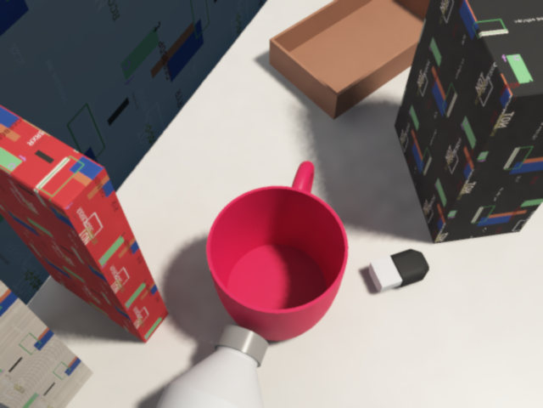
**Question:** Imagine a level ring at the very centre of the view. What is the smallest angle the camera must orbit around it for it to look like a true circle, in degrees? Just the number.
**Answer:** 31

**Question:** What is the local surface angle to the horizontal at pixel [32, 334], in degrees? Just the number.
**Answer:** 90

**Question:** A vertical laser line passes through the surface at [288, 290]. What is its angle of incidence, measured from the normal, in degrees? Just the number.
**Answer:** 0

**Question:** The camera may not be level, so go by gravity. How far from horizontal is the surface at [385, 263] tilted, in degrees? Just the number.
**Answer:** 0

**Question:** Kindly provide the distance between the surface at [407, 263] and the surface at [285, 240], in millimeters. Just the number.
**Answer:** 86

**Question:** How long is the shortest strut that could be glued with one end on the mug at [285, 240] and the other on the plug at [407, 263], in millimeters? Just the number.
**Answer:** 28

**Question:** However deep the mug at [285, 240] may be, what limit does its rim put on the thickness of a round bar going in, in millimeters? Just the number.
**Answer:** 80

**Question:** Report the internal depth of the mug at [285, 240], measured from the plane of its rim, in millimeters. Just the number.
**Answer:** 66

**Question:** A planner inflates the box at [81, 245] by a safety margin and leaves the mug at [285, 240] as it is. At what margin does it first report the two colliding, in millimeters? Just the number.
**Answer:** 33

